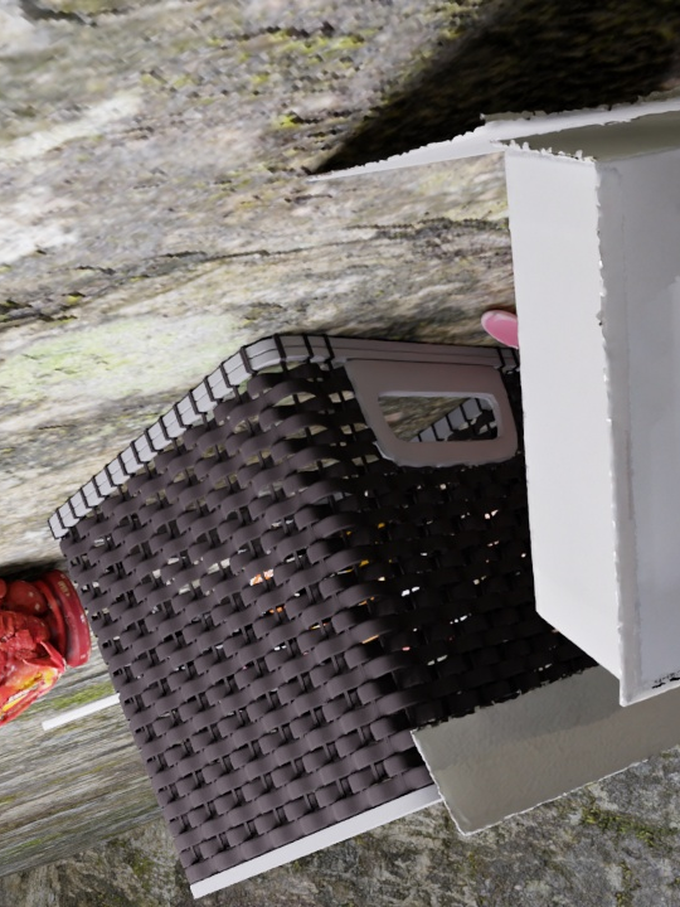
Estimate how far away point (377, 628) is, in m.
1.204
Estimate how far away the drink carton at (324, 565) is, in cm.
101.3
